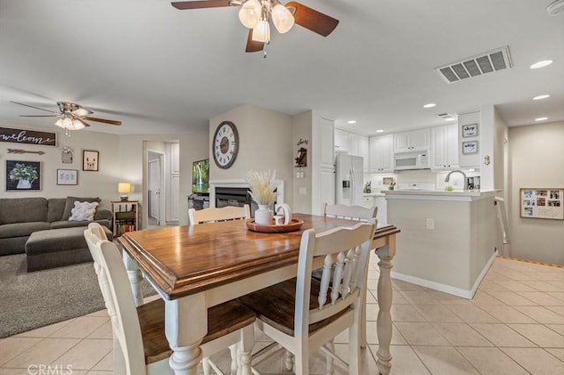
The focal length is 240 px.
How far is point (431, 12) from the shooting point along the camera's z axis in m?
1.65

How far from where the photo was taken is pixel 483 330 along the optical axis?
6.09ft

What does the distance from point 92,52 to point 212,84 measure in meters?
1.12

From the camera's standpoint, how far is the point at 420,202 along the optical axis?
8.90ft

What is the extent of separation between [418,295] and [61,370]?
2.94 metres

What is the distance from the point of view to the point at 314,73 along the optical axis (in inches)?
101

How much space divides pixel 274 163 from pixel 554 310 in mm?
3501

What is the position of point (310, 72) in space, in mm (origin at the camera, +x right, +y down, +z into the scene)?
(301, -1220, 2537)

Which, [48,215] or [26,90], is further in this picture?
[48,215]

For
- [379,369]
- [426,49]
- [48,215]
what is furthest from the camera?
[48,215]

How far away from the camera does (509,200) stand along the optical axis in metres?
4.86

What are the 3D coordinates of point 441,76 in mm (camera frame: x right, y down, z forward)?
(1741, -1217, 2609)

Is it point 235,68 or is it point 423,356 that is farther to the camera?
point 235,68

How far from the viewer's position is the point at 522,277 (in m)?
2.86

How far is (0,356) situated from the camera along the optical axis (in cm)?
159

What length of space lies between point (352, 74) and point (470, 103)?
2227mm

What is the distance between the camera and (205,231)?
4.55 ft

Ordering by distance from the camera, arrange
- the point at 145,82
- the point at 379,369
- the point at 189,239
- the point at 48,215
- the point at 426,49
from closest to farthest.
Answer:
the point at 189,239 < the point at 379,369 < the point at 426,49 < the point at 145,82 < the point at 48,215

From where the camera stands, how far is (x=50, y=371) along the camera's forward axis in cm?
146

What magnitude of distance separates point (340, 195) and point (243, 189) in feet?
6.07

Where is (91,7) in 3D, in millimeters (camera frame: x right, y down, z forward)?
(-1281, -1208, 1607)

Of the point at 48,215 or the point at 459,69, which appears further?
the point at 48,215

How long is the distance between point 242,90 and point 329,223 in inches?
87.3
